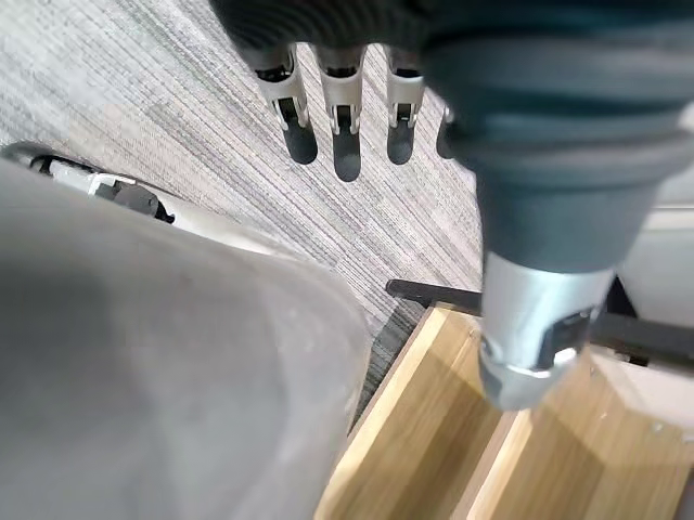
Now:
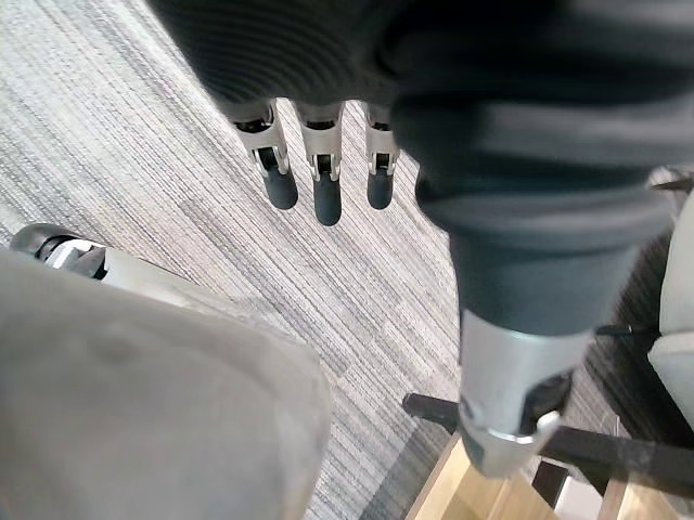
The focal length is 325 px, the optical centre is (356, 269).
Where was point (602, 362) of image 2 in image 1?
hidden
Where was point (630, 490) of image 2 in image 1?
hidden
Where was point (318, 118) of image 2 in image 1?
moved
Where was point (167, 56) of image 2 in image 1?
out of view
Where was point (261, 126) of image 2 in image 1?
moved
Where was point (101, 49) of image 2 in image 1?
out of view
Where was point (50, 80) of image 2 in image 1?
out of view
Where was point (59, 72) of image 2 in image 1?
out of view
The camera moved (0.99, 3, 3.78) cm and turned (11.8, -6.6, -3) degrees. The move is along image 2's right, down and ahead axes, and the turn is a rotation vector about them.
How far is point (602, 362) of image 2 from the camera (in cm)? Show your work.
Same point in image 1: hidden, so can't triangulate
Depth: about 69.3 cm
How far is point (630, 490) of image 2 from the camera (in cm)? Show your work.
Same point in image 1: hidden, so can't triangulate
Depth: about 22.4 cm
